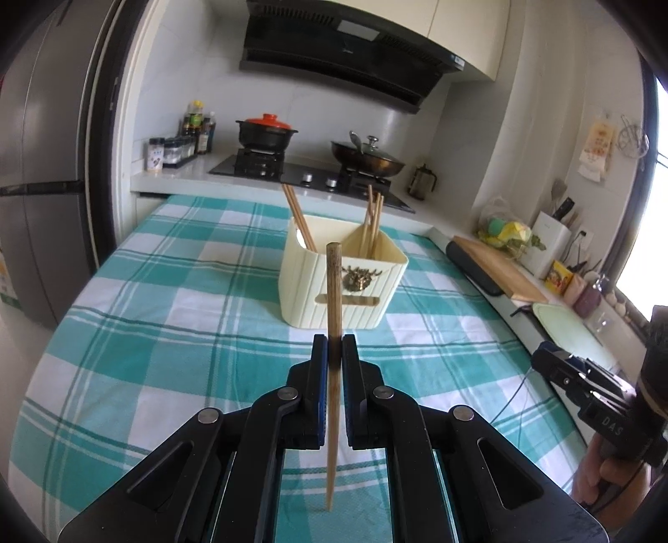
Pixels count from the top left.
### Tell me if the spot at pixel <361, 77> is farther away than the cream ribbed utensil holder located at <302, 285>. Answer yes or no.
Yes.

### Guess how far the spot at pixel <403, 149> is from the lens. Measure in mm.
1245 mm or so.

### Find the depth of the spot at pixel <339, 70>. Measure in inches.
Its depth is about 35 in.

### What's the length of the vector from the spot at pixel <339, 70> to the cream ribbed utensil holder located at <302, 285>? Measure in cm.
My estimate is 109 cm.

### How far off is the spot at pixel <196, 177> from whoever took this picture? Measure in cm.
It's roughly 66 cm from the lens.

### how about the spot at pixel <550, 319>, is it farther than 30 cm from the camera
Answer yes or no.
Yes.

